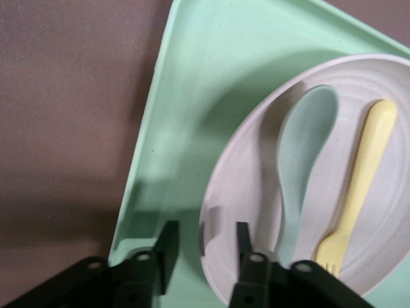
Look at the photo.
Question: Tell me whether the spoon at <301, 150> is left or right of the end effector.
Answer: right

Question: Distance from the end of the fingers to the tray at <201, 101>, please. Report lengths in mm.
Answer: 88 millimeters

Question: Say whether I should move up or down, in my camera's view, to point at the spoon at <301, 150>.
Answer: up

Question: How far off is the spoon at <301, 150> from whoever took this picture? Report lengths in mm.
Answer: 150 millimeters

